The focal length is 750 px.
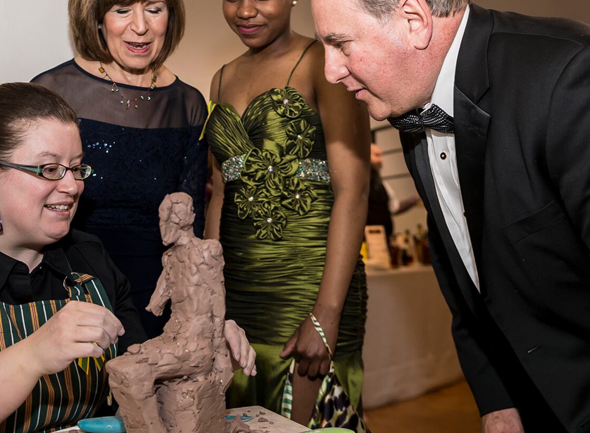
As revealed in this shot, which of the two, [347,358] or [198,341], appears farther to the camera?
[347,358]

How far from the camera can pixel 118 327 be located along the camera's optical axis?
1.34 metres

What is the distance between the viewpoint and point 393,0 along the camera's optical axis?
149 centimetres

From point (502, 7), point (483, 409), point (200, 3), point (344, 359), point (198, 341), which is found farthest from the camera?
point (502, 7)

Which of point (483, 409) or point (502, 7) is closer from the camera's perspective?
point (483, 409)

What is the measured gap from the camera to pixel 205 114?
2374 mm

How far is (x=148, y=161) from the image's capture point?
2.14m

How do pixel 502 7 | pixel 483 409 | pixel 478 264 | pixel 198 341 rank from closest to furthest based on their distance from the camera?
pixel 198 341, pixel 478 264, pixel 483 409, pixel 502 7

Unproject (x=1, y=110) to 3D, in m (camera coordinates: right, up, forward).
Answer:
(-0.64, 0.23, 1.60)

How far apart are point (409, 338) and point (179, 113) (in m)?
3.48

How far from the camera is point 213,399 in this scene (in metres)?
1.35

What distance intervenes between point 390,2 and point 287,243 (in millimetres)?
1016

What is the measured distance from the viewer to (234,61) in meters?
2.64

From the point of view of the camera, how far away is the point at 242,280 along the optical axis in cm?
239

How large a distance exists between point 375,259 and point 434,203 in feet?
12.4

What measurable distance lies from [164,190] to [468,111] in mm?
1015

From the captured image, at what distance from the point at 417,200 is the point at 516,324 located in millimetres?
5459

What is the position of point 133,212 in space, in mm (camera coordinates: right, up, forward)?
(-466, 11, 2153)

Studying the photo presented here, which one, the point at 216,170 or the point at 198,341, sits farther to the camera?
the point at 216,170

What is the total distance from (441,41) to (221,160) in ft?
3.52

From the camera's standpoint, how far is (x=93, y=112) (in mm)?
2097

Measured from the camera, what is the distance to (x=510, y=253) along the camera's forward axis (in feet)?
4.84

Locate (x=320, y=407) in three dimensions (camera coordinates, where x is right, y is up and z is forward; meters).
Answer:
(0.07, -0.57, 2.28)
